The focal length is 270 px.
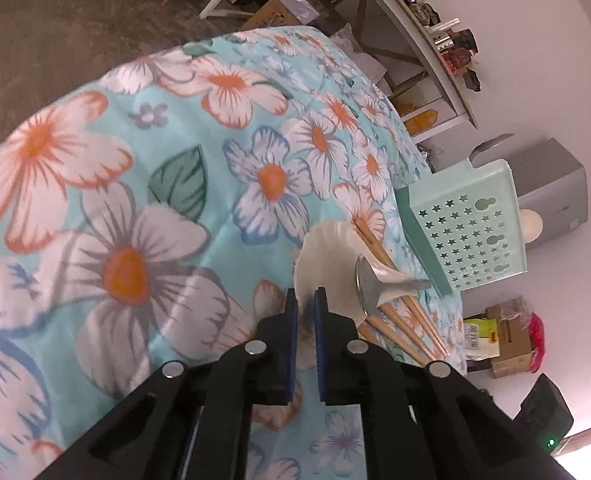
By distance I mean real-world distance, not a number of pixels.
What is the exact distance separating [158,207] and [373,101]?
1.067 ft

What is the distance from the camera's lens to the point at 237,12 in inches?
42.56

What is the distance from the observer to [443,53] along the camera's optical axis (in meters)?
0.999

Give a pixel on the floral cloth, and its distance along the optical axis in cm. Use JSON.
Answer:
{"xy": [132, 216], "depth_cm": 7.7}

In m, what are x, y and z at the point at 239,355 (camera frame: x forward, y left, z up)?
(0.073, 0.017, -0.035)

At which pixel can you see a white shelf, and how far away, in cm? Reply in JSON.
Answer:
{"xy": [417, 35], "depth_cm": 69.7}

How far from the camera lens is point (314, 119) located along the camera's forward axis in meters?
0.168

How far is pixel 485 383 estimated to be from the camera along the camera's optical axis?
4.253ft

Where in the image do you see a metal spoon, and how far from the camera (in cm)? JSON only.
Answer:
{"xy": [365, 289], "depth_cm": 15.7}

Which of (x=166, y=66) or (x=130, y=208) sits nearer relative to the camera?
(x=130, y=208)

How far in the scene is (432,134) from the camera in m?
0.940

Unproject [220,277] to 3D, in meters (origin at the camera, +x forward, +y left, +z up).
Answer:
(0.098, 0.029, -0.014)

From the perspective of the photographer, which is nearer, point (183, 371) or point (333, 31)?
point (183, 371)

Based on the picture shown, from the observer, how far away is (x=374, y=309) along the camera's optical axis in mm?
163

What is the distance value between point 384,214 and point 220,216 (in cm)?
16.3

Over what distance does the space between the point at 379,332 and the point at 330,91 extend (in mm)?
222

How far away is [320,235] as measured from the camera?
142mm

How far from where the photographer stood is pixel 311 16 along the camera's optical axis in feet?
2.965

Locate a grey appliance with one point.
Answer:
(555, 186)

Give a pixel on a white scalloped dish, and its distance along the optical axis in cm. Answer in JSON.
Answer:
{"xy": [326, 255], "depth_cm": 14.0}

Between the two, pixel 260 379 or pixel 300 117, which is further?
pixel 300 117

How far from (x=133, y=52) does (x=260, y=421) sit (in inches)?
39.74

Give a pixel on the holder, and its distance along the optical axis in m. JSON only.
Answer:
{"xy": [469, 233], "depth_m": 0.264}
